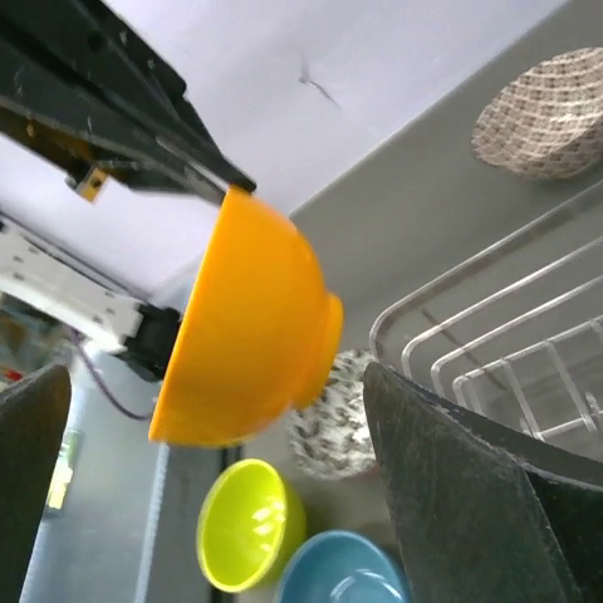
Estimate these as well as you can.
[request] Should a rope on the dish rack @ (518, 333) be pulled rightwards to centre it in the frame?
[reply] no
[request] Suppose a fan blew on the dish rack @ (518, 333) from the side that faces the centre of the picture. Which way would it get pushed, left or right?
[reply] right
